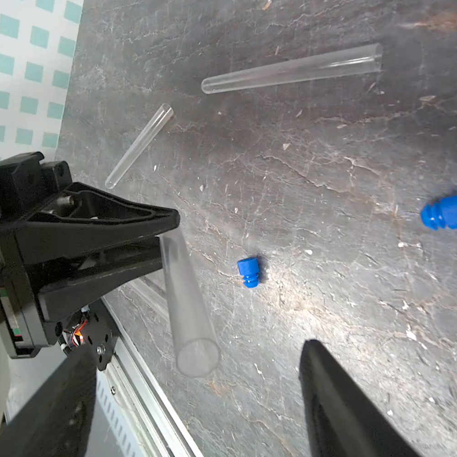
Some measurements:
Is the tube at (358, 59) still farther away than 36 cm along the line the tool tip is pointing? -> No
Is the blue stopper at (453, 212) still farther away than 3 cm along the line the tool tip is pointing? -> Yes
What would it take, sideways and vertically, for the arm to point at the tube at (358, 59)? Reply in plain English. -> The planar move that aligns the end effector with the tube at (358, 59) is 10.3 cm to the right and 7.2 cm up.
What left-right shift would put the TCP in line with the blue stopper at (453, 212)? Reply in plain English. -> The lateral offset of the blue stopper at (453, 212) from the gripper fingertips is 13.0 cm to the right.
